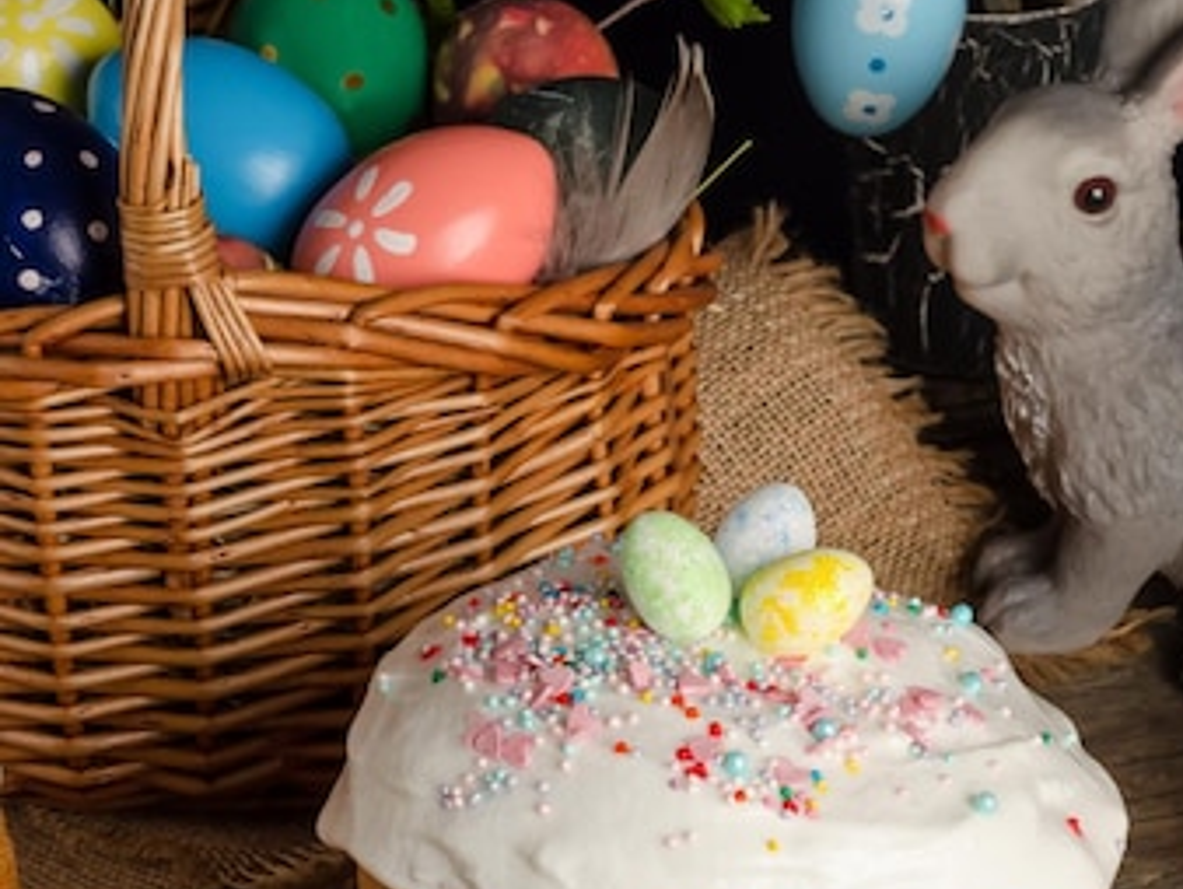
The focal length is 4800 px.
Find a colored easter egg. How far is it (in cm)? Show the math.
Location: (439, 211)
Edges: (295, 243), (558, 187)
Apparent size = √((558 - 295)² + (243 - 187)²) = 269 px
Physical size ≈ 5.9 cm
Distance = focal length · physical size / apparent size = 4800 · 5.9 / 269 = 105.3 cm
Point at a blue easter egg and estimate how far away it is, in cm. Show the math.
Location: (246, 138)
Edges: (117, 54), (323, 190)
Apparent size = √((323 - 117)² + (190 - 54)²) = 247 px
Physical size ≈ 5.6 cm
Distance = focal length · physical size / apparent size = 4800 · 5.6 / 247 = 108.8 cm
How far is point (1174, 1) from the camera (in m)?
1.10
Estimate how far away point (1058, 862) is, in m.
0.92
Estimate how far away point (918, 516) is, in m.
1.22
